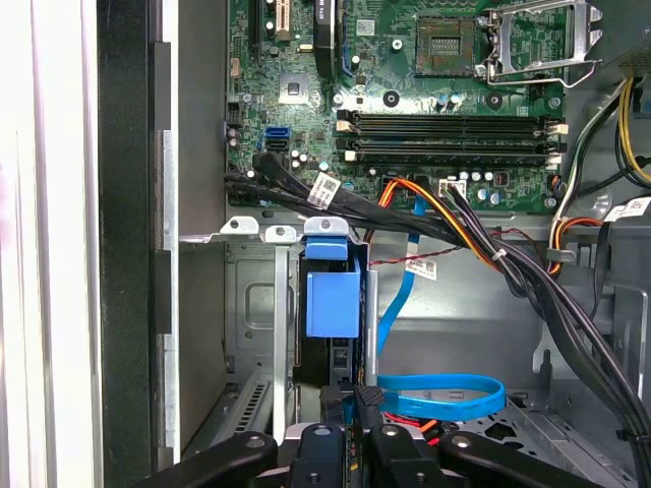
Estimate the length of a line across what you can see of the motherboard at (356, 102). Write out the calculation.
True size ≈ 24.6 cm
Edge pixels: (227, 100), (562, 107)
Size in pixels = √((562 - 227)² + (107 - 100)²) = 335 px
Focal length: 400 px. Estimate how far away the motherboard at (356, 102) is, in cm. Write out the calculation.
Depth = focal length · true size / size in pixels = 400 · 24.6 / 335 = 29.4 cm
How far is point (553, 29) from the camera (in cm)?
29.0
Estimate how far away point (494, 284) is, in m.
0.320
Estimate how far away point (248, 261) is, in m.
0.316
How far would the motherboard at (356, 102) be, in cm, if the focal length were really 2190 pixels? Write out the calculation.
Depth = focal length · true size / size in pixels = 2190 · 24.6 / 335 = 160.8 cm
